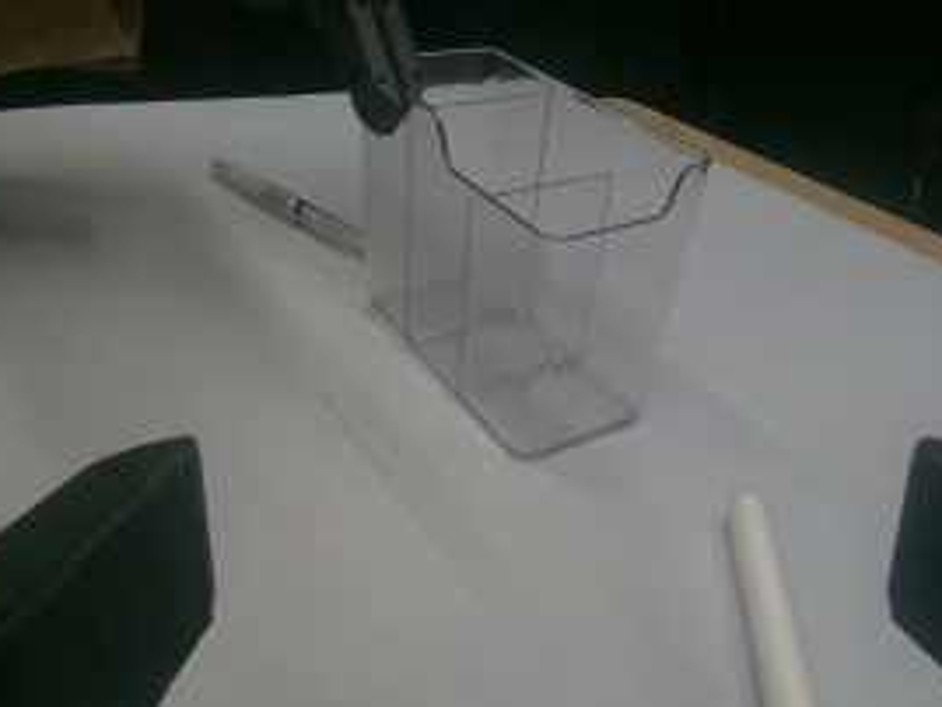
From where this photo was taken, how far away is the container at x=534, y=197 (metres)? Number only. 0.275
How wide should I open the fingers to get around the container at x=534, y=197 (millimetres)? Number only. 127
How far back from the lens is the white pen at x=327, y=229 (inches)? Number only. 15.6
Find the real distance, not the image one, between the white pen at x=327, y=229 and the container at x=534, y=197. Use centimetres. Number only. 15.7
